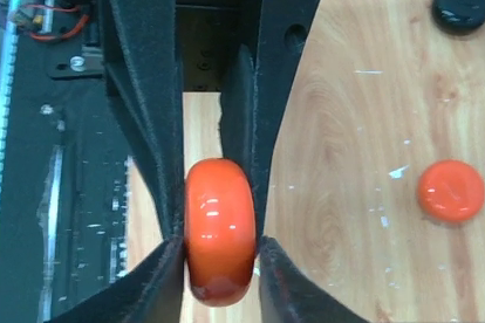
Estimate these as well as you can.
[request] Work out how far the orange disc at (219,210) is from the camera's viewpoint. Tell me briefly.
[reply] Seen from the camera, the orange disc at (219,210) lies at a depth of 0.135 m.
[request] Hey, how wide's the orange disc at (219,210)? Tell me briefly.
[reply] Width-wise, the orange disc at (219,210) comes in at 0.021 m.
